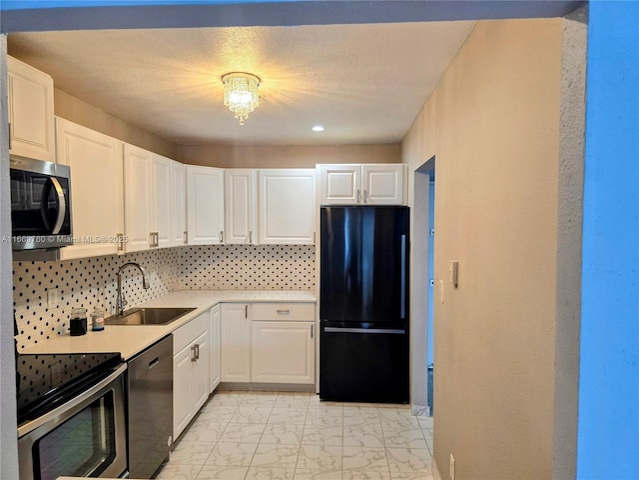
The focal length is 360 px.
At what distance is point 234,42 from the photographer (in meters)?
1.67

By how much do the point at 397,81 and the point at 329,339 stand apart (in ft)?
7.14

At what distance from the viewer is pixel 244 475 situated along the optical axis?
2303mm

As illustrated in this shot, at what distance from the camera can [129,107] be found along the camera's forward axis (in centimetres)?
264

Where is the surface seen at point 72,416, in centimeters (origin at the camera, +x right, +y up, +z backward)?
(-105, -75, -154)

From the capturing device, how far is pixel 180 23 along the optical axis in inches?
26.6

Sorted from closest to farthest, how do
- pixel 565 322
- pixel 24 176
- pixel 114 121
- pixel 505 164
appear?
pixel 565 322
pixel 505 164
pixel 24 176
pixel 114 121

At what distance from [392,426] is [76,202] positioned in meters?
2.70

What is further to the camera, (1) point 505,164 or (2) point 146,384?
(2) point 146,384

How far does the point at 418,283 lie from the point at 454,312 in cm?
128

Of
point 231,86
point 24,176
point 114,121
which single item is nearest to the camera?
point 24,176

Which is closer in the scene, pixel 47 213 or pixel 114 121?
pixel 47 213

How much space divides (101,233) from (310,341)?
78.6 inches

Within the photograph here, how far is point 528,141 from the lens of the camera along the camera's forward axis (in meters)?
1.03

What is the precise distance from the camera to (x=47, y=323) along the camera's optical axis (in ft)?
7.10

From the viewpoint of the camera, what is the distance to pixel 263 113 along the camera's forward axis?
2.80 m

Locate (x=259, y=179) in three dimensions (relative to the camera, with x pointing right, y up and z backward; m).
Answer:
(-0.60, 0.60, -3.64)

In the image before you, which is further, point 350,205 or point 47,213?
point 350,205

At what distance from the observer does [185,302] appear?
328 cm

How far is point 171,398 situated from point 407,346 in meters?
1.92

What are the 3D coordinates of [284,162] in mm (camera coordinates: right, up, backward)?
(-383, 836, -3938)

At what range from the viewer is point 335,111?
8.95 feet

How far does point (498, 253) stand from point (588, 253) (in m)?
0.68
